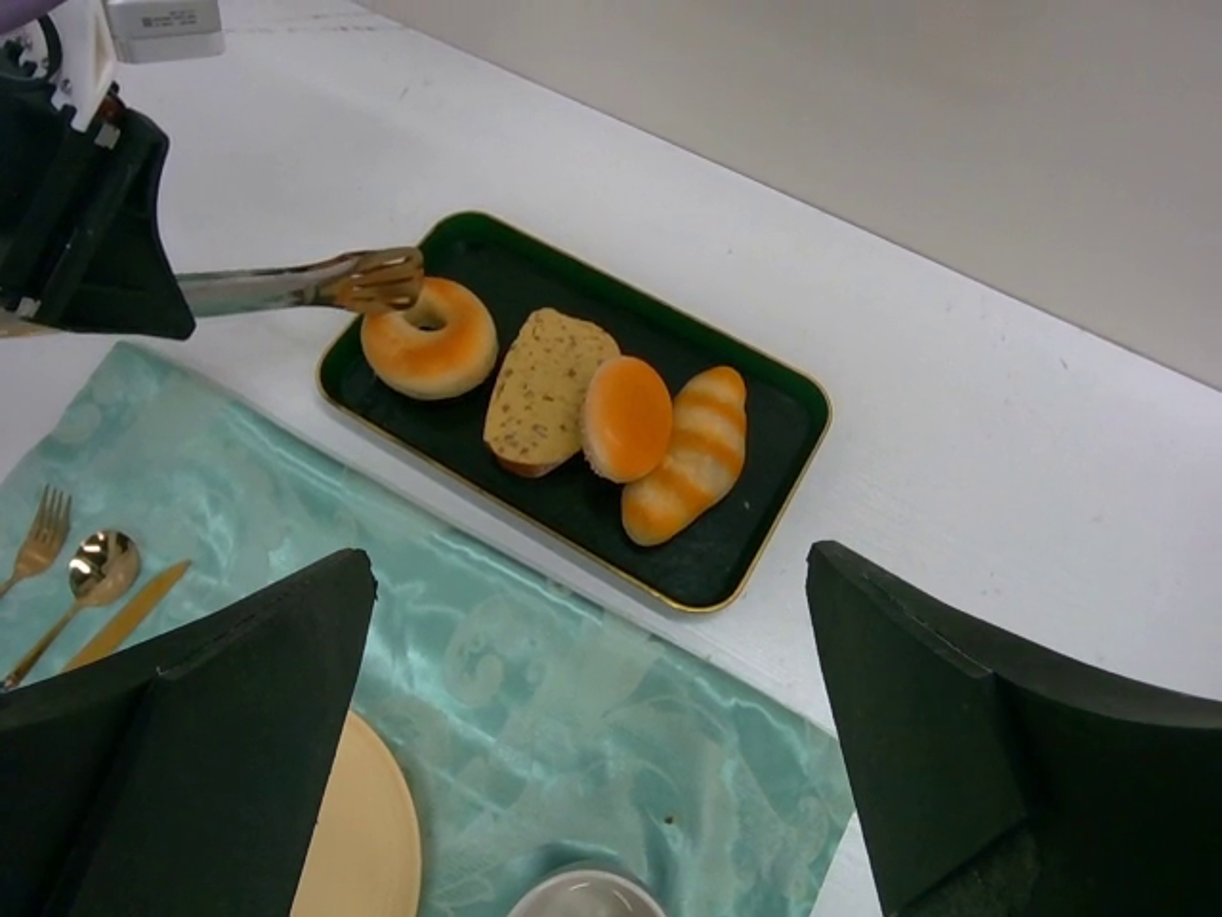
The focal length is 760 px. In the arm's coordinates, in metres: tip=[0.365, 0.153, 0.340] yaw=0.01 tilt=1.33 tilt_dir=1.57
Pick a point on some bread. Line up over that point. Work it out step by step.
Bread: pixel (531, 425)
Where the gripper would land: (594, 739)
Gap right in the picture ~ -0.039 m
Gap up in the picture ~ 0.185 m
Picture right, in the arm's axes = (cos(yaw), sin(yaw)) = (cos(0.01), sin(0.01)) = (1.000, 0.010)
Picture up, in the arm's axes = (-sin(yaw), cos(yaw)) = (-0.010, 1.000)
Move = gap right * picture right + gap up * picture up = -0.039 * (1.000, 0.010) + 0.185 * (-0.010, 1.000) = (-0.041, 0.185) m
Goal = tip + move = (0.365, 0.153) + (-0.041, 0.185) = (0.324, 0.338) m
Length of the move = sqrt((-0.041)**2 + 0.185**2) = 0.189 m
Lined up before the move (within 0.02 m)? 0.189 >= 0.02, so no
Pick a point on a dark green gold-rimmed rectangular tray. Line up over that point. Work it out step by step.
Dark green gold-rimmed rectangular tray: pixel (516, 272)
Where the gripper would land: (594, 739)
Gap right in the picture ~ -0.058 m
Gap up in the picture ~ 0.324 m
Picture right, in the arm's axes = (cos(yaw), sin(yaw)) = (cos(0.01), sin(0.01)) = (1.000, 0.010)
Picture up, in the arm's axes = (-sin(yaw), cos(yaw)) = (-0.010, 1.000)
Move = gap right * picture right + gap up * picture up = -0.058 * (1.000, 0.010) + 0.324 * (-0.010, 1.000) = (-0.061, 0.323) m
Goal = tip + move = (0.365, 0.153) + (-0.061, 0.323) = (0.304, 0.476) m
Length of the move = sqrt((-0.061)**2 + 0.323**2) = 0.329 m
Lined up before the move (within 0.02 m)? 0.329 >= 0.02, so no
